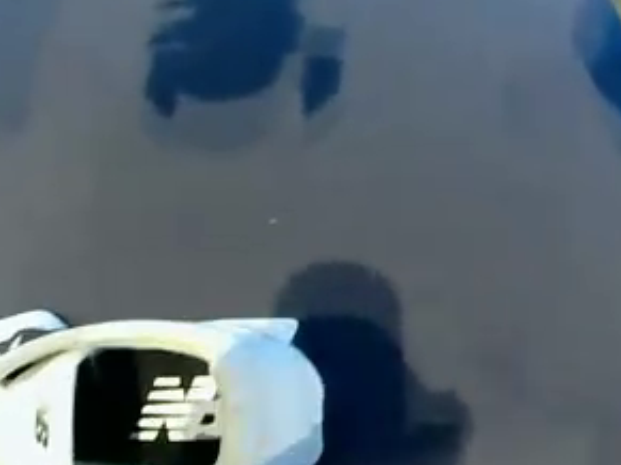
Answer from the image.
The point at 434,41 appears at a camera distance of 0.293 m.
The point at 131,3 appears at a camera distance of 0.322 m.
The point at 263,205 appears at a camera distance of 0.258 m.
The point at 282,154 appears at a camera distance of 0.267 m.
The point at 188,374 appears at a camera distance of 0.193 m.
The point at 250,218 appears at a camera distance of 0.256 m.
